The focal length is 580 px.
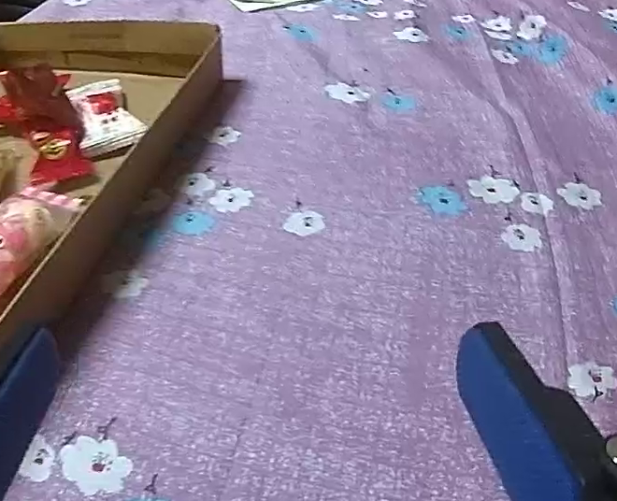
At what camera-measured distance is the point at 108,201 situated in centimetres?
24.4

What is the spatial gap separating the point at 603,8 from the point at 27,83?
1.626ft

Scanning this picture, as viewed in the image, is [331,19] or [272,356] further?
[331,19]

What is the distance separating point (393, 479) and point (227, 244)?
0.132 m

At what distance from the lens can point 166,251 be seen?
260 mm

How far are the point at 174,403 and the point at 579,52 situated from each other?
0.342 meters

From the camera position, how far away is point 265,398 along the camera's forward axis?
0.206m

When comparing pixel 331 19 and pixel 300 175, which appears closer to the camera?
pixel 300 175

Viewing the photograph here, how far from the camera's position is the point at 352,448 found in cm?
19.1

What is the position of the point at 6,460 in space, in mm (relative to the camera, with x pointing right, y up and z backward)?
(-49, -37, -82)

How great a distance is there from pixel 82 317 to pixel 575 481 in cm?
20.7

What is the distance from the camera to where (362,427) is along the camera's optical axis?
0.198m

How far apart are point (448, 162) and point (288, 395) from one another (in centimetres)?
16.2

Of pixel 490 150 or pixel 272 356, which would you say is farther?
pixel 490 150

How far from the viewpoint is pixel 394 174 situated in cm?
29.7

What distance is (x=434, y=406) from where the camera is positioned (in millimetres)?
202

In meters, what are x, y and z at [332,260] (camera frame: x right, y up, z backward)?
(0.011, -0.004, -0.255)

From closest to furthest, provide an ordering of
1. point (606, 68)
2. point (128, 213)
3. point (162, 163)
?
1. point (128, 213)
2. point (162, 163)
3. point (606, 68)

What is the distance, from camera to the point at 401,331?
0.746 ft

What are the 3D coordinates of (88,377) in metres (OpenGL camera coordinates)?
(-0.084, -0.052, -0.210)

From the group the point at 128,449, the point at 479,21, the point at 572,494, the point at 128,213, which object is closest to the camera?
the point at 572,494

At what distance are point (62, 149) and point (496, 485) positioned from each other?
258 mm

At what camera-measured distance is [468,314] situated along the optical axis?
23.2cm
